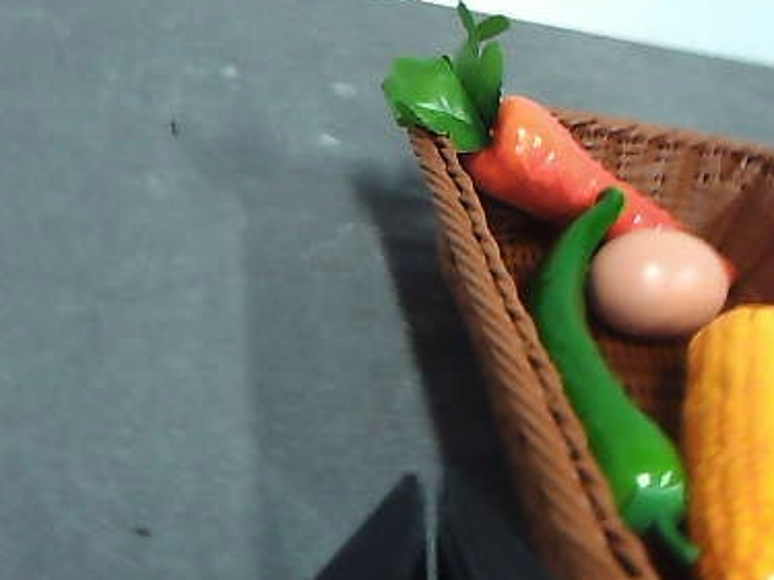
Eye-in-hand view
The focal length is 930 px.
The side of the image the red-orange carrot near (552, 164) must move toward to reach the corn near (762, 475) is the right.
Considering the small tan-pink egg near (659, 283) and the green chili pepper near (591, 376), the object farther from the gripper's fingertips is the small tan-pink egg.
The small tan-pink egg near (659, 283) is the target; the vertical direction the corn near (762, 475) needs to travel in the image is up.
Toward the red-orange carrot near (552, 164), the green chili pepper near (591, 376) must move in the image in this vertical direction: up.
